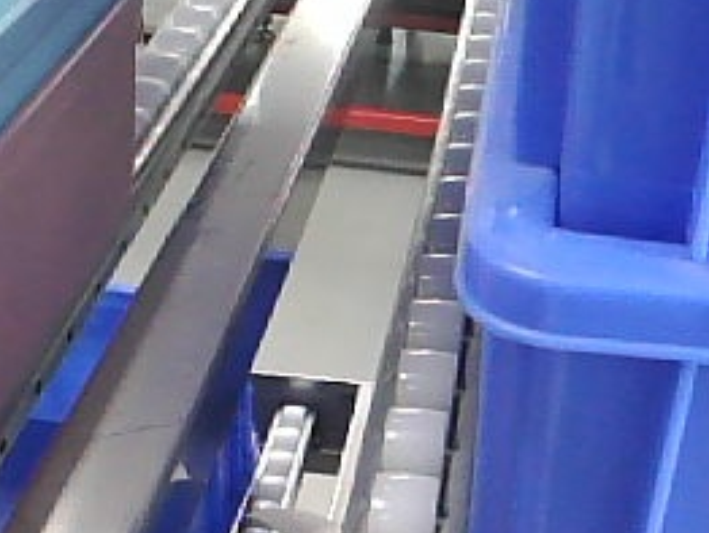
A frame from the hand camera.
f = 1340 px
Which has the larger depth value, the point at [174, 41] or the point at [542, 163]?
Answer:
point at [174, 41]
the point at [123, 196] further from lens than the point at [602, 390]
Answer:
yep
Is the point at [231, 174] nearer to the camera than the point at [499, 280], or the other way round?
Answer:
point at [499, 280]
